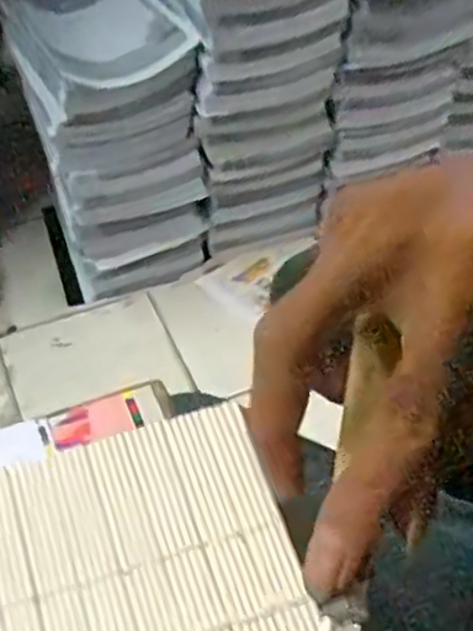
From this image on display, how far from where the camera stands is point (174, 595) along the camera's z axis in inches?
8.11

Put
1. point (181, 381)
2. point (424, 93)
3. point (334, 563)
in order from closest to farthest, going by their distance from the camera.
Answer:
1. point (334, 563)
2. point (424, 93)
3. point (181, 381)

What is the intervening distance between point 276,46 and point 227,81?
90mm

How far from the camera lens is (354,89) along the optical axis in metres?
1.317

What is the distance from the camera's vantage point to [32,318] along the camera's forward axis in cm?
145.5

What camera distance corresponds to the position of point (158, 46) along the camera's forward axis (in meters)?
1.176

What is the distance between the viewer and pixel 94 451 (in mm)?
238

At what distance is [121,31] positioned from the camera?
1403 mm

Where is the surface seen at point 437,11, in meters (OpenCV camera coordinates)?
(0.321, -0.487, 1.273)

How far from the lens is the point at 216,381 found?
1.547 m

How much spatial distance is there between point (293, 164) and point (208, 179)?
0.162 meters

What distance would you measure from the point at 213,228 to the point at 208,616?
4.196 feet

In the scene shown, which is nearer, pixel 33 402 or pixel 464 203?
pixel 33 402

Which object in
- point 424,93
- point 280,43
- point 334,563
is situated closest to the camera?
point 334,563

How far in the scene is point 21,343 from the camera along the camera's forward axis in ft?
4.600

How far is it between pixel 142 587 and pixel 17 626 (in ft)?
0.112

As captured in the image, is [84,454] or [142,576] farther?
[84,454]

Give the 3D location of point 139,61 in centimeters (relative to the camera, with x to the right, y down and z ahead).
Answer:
(-14.8, -38.6, 117.3)

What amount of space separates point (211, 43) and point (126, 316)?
0.565 metres

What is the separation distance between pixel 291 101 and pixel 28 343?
0.634 m

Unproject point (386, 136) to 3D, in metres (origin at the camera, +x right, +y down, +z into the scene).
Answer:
(0.270, -0.326, 1.432)

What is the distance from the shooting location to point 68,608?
203 mm

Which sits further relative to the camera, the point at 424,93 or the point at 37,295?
the point at 37,295
